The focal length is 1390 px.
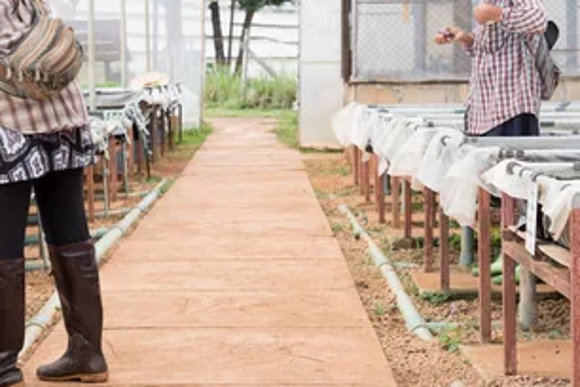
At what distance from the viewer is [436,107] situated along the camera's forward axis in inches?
378

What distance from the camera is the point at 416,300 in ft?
22.0

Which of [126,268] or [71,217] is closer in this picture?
[71,217]

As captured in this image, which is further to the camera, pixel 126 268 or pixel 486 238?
pixel 126 268

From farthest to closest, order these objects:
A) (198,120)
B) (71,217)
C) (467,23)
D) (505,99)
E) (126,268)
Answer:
(198,120)
(467,23)
(126,268)
(505,99)
(71,217)

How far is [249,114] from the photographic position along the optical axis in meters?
26.7

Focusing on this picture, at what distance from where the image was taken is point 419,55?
1454cm

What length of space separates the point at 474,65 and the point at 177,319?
1760 mm

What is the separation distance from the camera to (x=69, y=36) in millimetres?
4503

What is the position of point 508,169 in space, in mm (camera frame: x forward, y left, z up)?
(4494, -696, 75)

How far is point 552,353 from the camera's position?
5.45 m

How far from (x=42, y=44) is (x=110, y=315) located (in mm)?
2104

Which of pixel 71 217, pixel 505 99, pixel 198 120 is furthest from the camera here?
pixel 198 120

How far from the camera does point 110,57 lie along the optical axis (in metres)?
23.2

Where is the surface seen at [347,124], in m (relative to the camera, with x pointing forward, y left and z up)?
(11.21, -0.46, 0.55)

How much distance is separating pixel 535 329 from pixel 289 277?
177cm

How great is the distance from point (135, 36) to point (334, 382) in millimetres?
18928

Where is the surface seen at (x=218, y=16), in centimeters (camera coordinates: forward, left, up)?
(3156, 161, 400)

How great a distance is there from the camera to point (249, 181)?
44.1 ft

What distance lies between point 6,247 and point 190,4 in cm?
1762

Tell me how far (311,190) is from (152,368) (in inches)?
289

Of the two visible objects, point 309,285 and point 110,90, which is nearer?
point 309,285

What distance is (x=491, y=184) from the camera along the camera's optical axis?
4959 millimetres
